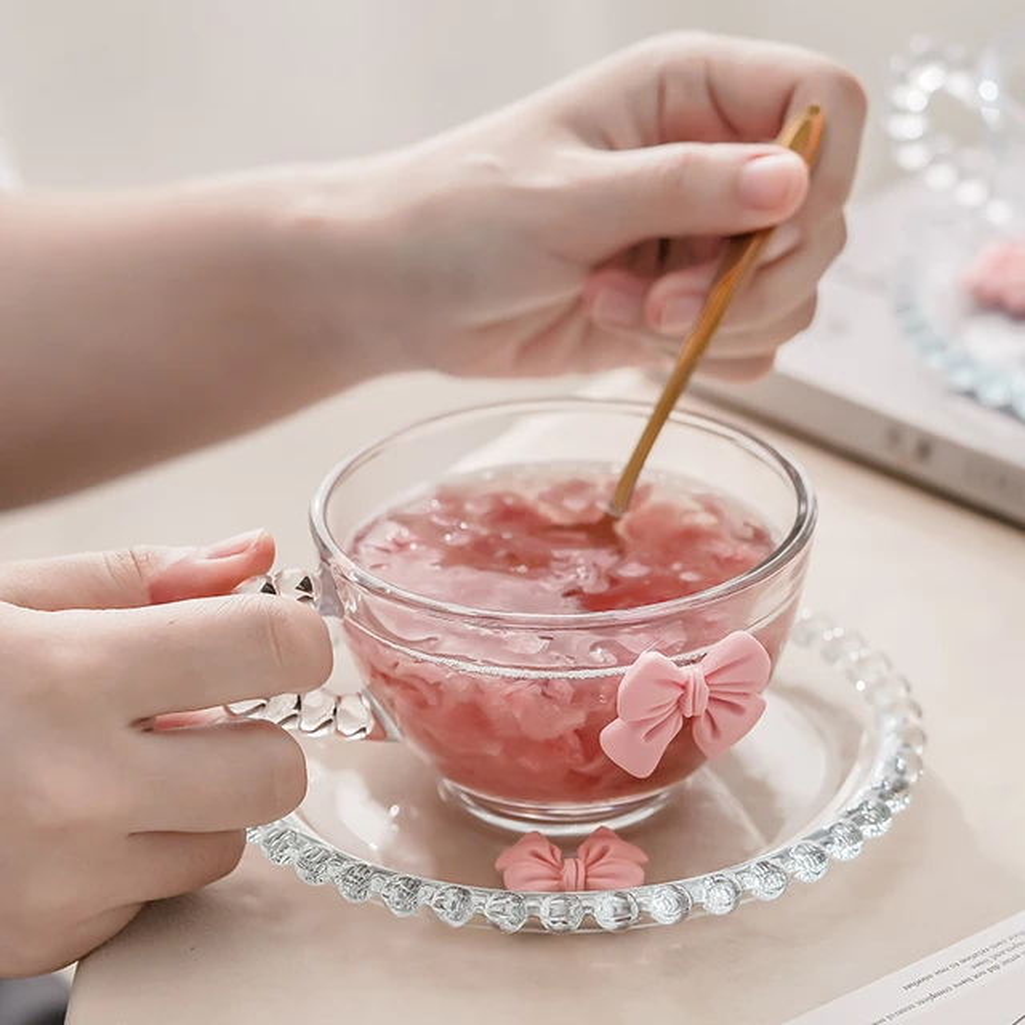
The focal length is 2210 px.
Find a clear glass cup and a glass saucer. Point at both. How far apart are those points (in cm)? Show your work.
Clear glass cup: pixel (537, 663), depth ≈ 40.4 cm
Glass saucer: pixel (687, 848), depth ≈ 42.9 cm
Offset across the image ≈ 4.8 cm
Depth offset = 42.9 − 40.4 = 2.5 cm
Distance = √(offset across the image² + depth offset²) = √(4.8² + 2.5²) = 5.4 cm
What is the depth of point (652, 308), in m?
0.54
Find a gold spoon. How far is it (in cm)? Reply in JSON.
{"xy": [715, 311], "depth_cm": 48.6}
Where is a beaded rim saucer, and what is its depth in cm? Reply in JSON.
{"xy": [671, 894], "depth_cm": 40.2}
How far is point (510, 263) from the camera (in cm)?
53.4
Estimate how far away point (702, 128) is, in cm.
55.5
